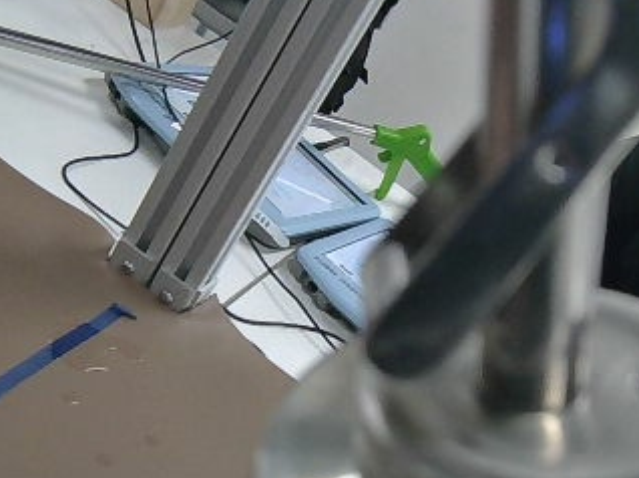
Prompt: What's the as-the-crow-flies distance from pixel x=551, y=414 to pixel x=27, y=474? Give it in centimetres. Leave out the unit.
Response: 39.6

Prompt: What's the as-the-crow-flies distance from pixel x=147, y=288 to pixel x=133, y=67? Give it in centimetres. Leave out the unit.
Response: 46.6

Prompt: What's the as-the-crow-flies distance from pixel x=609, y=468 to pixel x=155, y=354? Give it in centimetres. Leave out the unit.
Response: 49.7

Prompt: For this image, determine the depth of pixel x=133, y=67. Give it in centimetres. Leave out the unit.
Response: 104.5

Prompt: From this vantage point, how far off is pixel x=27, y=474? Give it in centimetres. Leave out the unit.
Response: 47.8

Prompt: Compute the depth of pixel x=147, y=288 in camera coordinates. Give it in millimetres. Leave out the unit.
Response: 643

